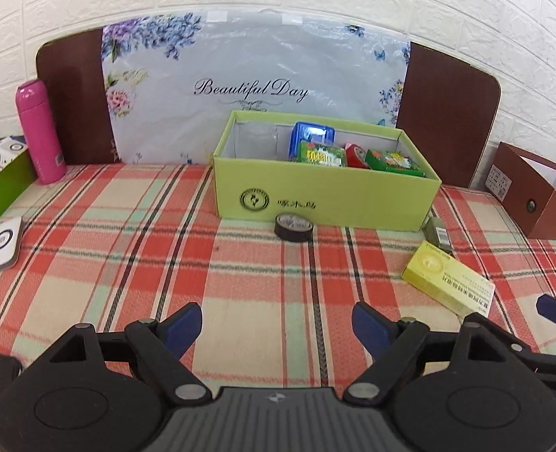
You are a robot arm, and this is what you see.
- How much is the distance from the light green cardboard box at (324, 200) to the pink bottle at (40, 143)? A rough figure will do. Tell me briefly.
- Around 19 inches.
- So how far away from us is the floral bag at (249, 86) in this picture? A rough figure will do. Tell me briefly.
- The depth is 16 inches.
- Say the depth of the black tape roll at (293, 227). A rough figure will do. Tell me briefly.
- 13 inches or so.
- If I'm looking through this camera, how far away is the light green cardboard box at (324, 200)? A rough figure will do. Tell me briefly.
- The depth is 14 inches.
- please estimate depth for the yellow carton at (448, 277)
A rough figure will do. Tell me briefly.
- It's about 12 inches away.
- What's the camera depth reading for the pink bottle at (40, 143)? A rough figure will do. Tell me briefly.
- The pink bottle at (40, 143) sits about 15 inches away.
- Pixel (163, 262) and pixel (49, 81): which of them is farther from the lens? Tell me briefly.
- The more distant is pixel (49, 81).
